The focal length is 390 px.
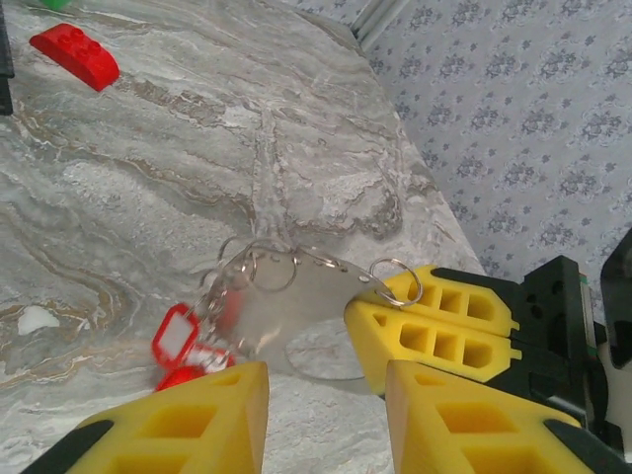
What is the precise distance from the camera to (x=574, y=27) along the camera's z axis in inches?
22.28

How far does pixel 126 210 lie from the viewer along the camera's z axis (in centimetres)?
31.6

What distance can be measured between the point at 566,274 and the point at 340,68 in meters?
0.570

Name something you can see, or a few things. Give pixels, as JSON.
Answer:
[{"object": "keyring", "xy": [297, 306]}]

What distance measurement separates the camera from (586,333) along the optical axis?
6.05 inches

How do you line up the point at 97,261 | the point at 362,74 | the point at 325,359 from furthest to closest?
the point at 362,74, the point at 325,359, the point at 97,261

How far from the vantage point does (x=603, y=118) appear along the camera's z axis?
0.558 meters

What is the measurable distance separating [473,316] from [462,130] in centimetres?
62.2

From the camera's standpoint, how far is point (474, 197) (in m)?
0.707

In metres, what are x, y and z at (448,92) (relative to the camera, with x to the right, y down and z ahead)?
(0.236, -0.268, 0.712)

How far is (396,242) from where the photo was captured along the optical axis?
0.519 meters

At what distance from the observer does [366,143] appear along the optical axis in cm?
58.8

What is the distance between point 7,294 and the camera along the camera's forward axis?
24.5cm

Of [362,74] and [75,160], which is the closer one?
[75,160]

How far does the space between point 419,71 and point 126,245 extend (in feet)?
2.129

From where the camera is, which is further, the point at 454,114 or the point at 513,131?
the point at 454,114

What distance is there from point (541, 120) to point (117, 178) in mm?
615

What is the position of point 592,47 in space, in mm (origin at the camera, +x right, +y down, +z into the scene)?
(394, -275, 555)
